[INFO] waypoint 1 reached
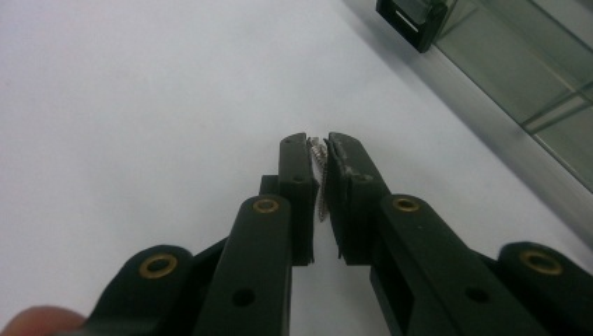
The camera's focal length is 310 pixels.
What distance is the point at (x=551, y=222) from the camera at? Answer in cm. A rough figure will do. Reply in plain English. 10 cm or so.
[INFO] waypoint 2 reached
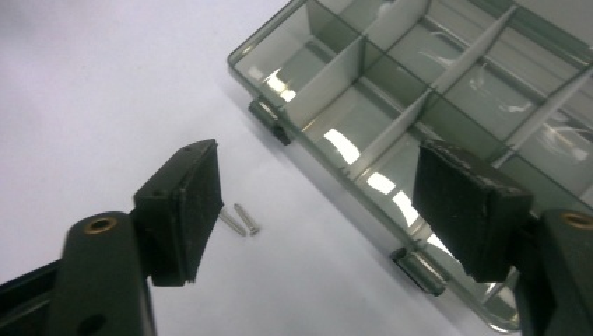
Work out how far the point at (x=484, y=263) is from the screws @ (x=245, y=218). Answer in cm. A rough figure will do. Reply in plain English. They're about 14 cm apart.
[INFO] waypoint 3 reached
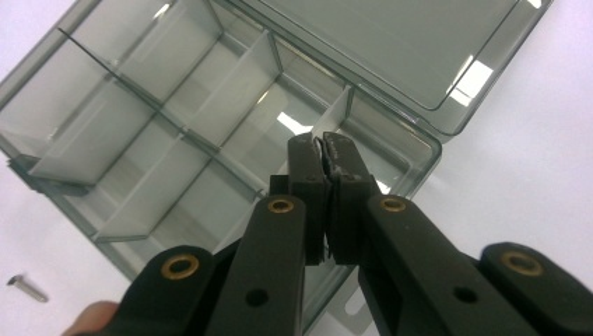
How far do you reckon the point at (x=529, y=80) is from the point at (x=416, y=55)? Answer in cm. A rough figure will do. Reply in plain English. Around 6 cm, point to point.
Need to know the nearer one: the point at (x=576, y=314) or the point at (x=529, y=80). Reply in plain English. It's the point at (x=576, y=314).
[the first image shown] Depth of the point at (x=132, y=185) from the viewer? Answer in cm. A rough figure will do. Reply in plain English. It's roughly 13 cm from the lens.
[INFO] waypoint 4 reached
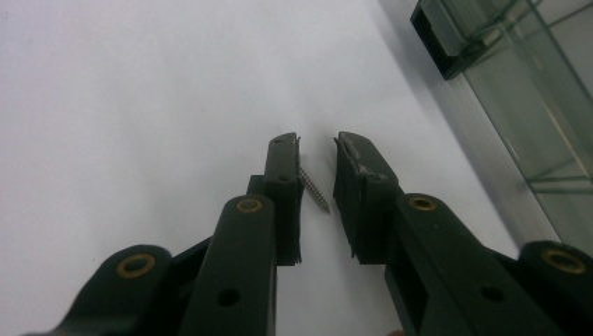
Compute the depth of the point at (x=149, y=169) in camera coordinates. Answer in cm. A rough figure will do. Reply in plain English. 12 cm.
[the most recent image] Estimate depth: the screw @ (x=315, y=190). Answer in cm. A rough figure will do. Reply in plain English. Its depth is about 11 cm.
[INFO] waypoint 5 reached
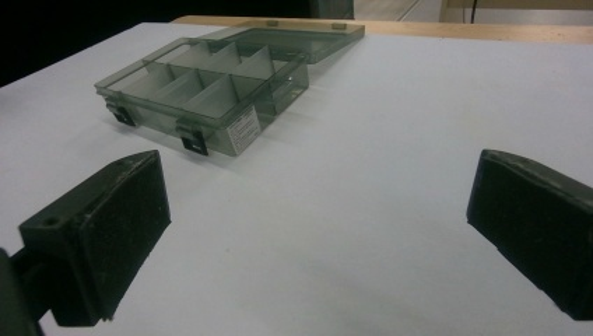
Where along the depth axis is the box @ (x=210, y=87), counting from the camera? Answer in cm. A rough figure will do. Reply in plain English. Somewhere near 27 cm.
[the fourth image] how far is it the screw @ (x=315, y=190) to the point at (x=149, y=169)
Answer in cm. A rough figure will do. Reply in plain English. My estimate is 7 cm.
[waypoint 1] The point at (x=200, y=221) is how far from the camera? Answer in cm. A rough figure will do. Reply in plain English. It's 12 cm away.
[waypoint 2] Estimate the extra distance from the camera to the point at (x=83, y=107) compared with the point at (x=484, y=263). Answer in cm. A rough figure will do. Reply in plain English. by 17 cm
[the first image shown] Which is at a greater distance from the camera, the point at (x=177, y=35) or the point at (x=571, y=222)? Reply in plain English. Probably the point at (x=177, y=35).
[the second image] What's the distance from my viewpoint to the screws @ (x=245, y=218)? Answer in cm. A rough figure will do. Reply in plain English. Around 20 cm.
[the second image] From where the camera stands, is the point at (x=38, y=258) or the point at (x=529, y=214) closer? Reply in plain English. the point at (x=529, y=214)
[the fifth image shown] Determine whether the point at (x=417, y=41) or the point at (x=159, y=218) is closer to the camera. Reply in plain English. I'd say the point at (x=159, y=218).
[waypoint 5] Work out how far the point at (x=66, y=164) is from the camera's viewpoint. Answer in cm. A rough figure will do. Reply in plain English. That's 30 cm.
